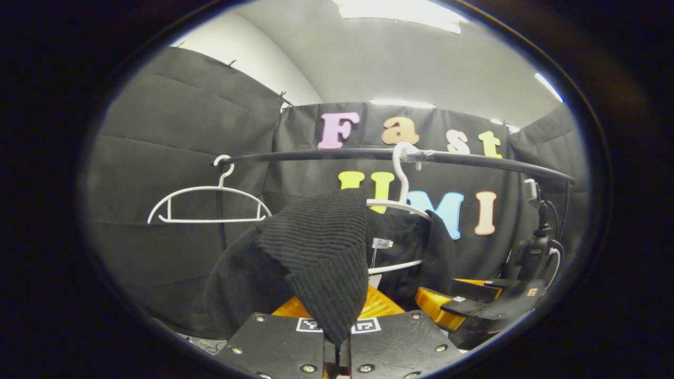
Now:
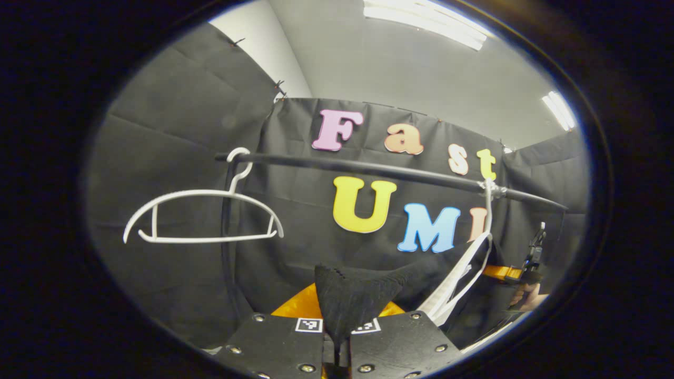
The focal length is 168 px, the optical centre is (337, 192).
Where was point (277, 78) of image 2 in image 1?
[280, 90]
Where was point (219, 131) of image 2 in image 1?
[234, 144]
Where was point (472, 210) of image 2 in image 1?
[478, 195]
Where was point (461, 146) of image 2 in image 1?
[460, 131]
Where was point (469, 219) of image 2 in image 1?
[476, 204]
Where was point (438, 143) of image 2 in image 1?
[435, 131]
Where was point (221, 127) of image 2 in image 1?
[234, 139]
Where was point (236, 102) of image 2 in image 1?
[245, 118]
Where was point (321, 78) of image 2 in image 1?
[327, 81]
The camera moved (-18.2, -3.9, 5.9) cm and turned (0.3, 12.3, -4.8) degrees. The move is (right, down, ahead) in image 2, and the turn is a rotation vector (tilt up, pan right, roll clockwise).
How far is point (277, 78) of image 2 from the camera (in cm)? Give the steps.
Same point in image 1: (280, 90)
Lens distortion: too large to triangulate
Estimated depth ≈ 116.9 cm
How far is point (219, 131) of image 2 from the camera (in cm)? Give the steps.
Same point in image 1: (234, 144)
Lens distortion: too large to triangulate
Estimated depth ≈ 69.1 cm
